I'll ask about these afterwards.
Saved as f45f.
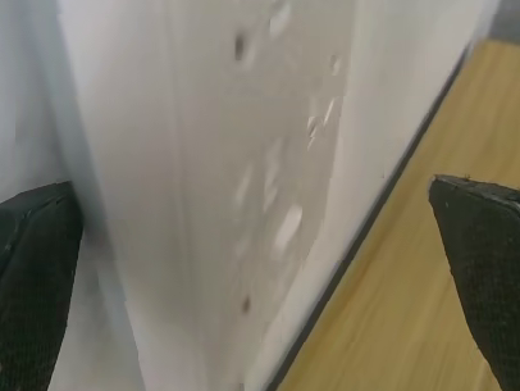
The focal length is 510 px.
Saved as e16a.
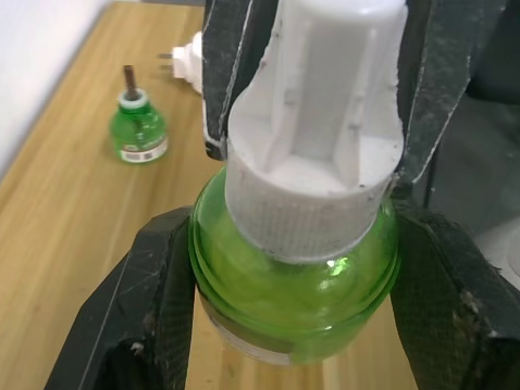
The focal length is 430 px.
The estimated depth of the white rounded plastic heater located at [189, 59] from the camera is 39.8 centimetres.
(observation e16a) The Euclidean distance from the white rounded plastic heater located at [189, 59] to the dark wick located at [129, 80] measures 10.9 centimetres.
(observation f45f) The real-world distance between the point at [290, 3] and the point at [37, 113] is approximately 5.2 centimetres.
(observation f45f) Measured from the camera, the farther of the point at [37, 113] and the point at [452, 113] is the point at [452, 113].
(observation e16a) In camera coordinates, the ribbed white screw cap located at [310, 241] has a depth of 6.5 centimetres.
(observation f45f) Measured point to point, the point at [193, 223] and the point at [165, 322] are 2.5 centimetres apart.
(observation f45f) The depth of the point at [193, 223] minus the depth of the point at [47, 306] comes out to 2.1 centimetres.
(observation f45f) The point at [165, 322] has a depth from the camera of 10.8 centimetres.
